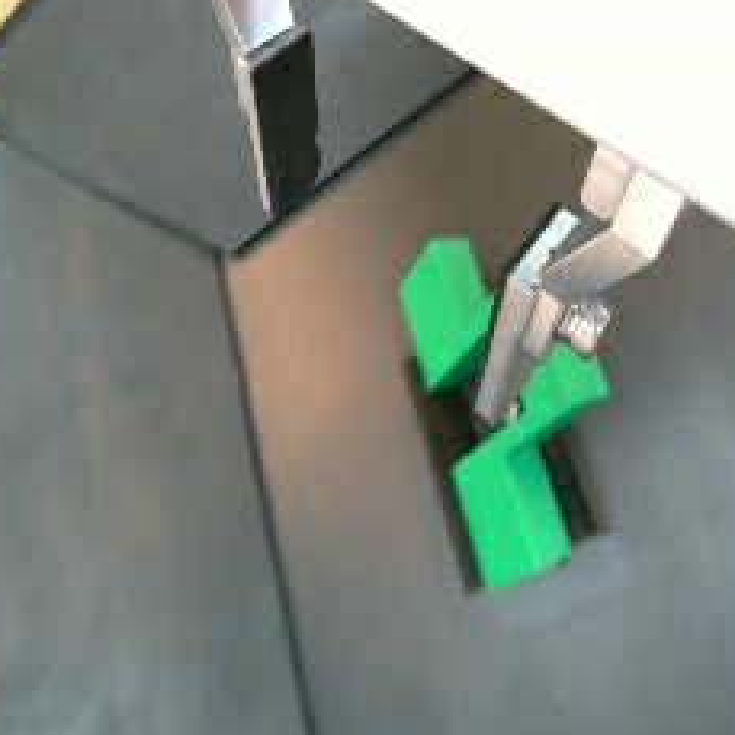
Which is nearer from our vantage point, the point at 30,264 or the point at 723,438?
the point at 723,438

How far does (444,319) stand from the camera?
316mm

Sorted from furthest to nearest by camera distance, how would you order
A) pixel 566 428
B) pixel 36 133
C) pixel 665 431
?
pixel 36 133
pixel 665 431
pixel 566 428

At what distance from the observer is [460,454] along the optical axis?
0.330 m

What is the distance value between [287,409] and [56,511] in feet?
0.578

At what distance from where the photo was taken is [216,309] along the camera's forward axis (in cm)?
44.4

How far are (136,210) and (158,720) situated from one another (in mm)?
317

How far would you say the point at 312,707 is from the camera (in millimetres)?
367

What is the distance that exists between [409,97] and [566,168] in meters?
0.126

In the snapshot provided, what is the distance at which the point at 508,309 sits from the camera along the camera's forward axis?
0.386ft

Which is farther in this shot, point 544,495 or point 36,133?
point 36,133

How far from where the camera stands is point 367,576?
0.365 meters

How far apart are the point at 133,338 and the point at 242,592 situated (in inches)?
7.06

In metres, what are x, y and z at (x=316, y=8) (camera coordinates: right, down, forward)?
(-0.038, -0.201, 0.375)

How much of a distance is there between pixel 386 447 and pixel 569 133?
212 mm

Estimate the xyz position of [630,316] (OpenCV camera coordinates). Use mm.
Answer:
(168, -24, 322)

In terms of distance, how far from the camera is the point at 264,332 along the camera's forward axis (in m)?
0.433

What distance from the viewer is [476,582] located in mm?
302

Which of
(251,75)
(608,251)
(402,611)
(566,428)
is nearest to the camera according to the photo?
(608,251)

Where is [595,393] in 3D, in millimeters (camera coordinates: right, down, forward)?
(113, 10, 250)

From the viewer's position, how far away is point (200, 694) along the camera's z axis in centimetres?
34.1

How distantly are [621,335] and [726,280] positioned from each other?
0.062 meters
